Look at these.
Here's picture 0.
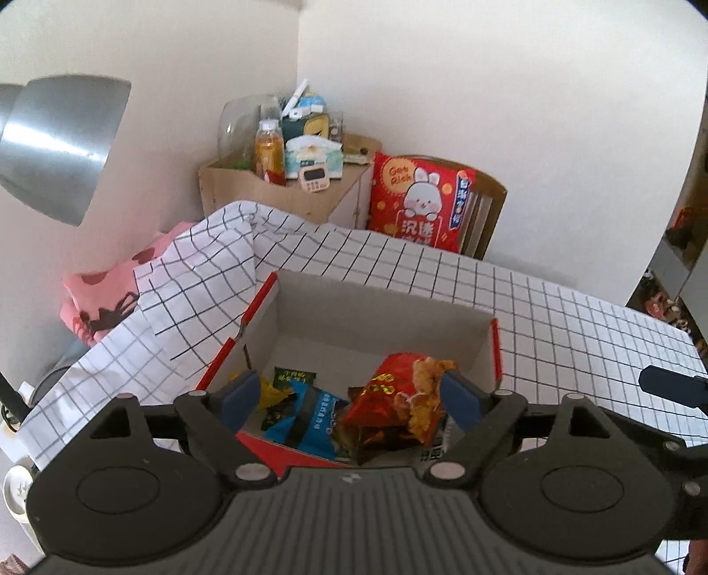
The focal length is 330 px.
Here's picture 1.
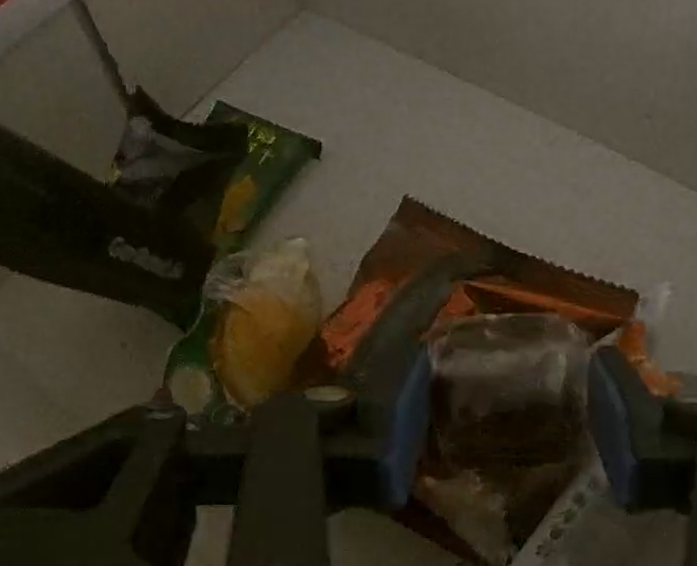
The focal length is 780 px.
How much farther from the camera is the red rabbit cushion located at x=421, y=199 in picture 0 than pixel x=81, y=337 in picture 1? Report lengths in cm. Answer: 78.2
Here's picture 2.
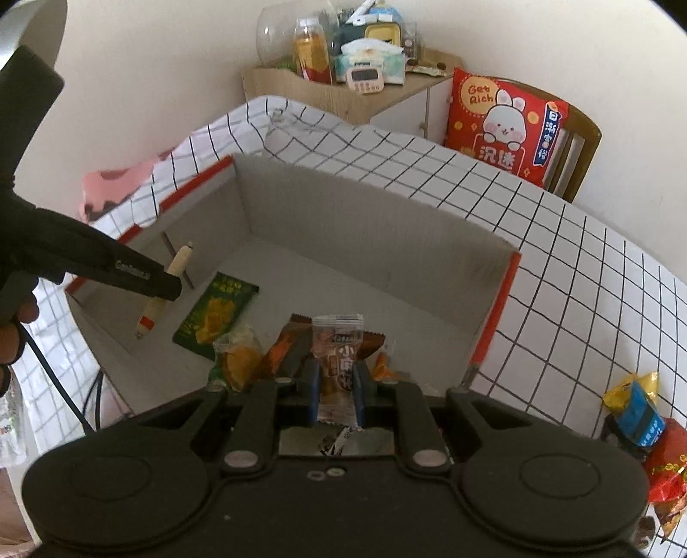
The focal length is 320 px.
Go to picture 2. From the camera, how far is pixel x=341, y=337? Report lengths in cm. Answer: 14.1
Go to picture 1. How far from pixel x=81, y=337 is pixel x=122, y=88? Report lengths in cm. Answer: 9.7
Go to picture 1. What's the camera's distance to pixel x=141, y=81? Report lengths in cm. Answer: 30.3
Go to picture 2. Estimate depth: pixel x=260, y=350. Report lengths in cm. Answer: 24.6
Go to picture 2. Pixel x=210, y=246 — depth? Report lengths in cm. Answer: 31.4
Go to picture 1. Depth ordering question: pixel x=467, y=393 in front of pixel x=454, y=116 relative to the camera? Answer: Yes.
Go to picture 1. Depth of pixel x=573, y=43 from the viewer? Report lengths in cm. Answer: 24.7
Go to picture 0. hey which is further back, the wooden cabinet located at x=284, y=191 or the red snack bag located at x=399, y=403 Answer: wooden cabinet
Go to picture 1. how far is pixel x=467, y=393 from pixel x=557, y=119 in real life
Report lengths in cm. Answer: 17.3
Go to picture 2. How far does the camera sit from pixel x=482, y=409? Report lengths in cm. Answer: 7.6
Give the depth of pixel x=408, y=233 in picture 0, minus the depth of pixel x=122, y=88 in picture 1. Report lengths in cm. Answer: 82.2
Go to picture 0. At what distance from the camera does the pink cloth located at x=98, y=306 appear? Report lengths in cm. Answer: 43.1
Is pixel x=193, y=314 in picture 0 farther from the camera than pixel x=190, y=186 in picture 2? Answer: Yes.
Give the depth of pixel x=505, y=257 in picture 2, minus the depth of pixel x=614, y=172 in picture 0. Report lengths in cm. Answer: -71.2
